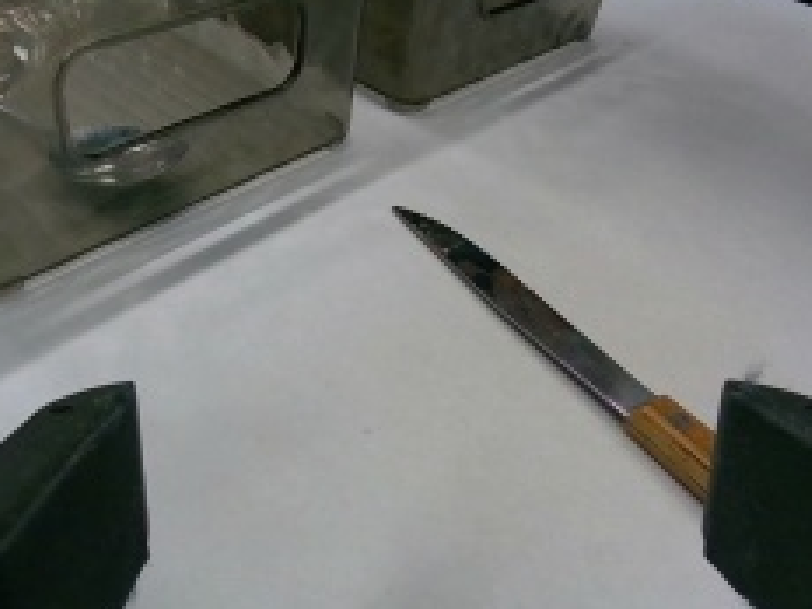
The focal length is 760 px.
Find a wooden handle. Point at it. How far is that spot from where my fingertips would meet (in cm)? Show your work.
Where the fingertips would meet: at (436, 415), depth ≈ 11.2 cm
Wooden handle: at (663, 428), depth ≈ 18.8 cm
Forward = object depth − fingertip depth = 18.8 − 11.2 = 7.6 cm
Right of the fingertips ≈ 6.4 cm
Down from the fingertips ≈ 0.8 cm
Distance = √(forward² + right² + down²) = √(7.6² + 6.4² + 0.8²) = 10.0 cm
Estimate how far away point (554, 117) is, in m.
0.32
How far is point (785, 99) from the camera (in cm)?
35.5
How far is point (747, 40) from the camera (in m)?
0.41
